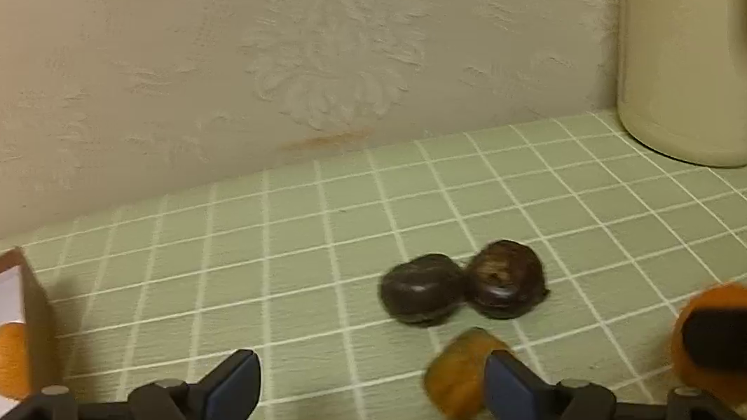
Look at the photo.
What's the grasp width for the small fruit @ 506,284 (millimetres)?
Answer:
37 millimetres
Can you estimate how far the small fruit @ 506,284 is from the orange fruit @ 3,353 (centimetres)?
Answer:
24.1 centimetres
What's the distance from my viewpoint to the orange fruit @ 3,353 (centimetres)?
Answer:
19.9 centimetres
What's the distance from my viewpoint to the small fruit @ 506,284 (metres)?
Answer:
0.223 metres
